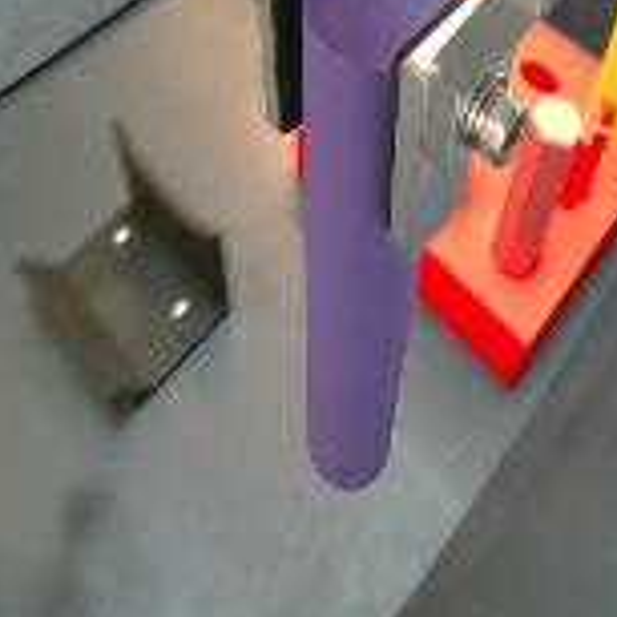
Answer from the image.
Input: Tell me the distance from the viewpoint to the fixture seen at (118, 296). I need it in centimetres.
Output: 50
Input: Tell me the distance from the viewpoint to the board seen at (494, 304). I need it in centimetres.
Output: 44
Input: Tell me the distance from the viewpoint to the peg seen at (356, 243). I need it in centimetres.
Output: 15
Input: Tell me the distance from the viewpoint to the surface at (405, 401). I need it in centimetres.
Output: 46
